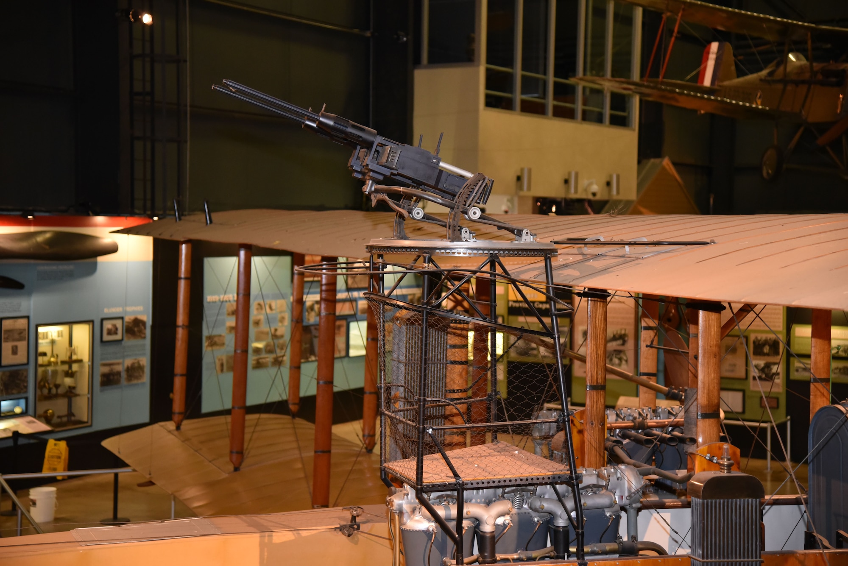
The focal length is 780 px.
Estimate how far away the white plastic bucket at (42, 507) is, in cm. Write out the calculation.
Opposite edges: (42, 486), (42, 522)
True span ≈ 34.1 cm
Span in the image = 522 − 486 = 36 px
Distance = focal length × true span ÷ span in the image = 780 × 34.1 ÷ 36 = 738.8 cm
